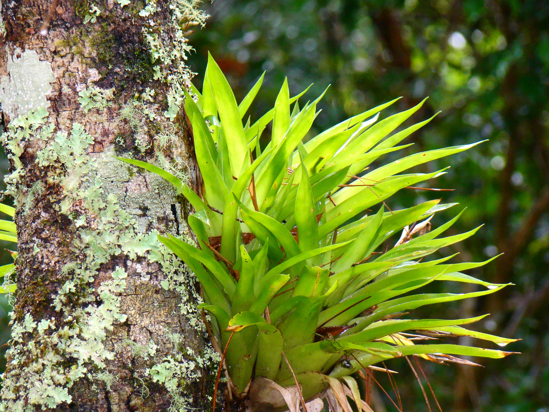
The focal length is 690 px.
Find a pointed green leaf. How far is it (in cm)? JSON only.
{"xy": [228, 117], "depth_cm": 75.7}
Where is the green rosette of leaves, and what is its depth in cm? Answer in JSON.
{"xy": [315, 244], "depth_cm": 69.5}
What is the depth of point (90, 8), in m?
0.697
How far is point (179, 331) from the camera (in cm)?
67.7
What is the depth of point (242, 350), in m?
0.722
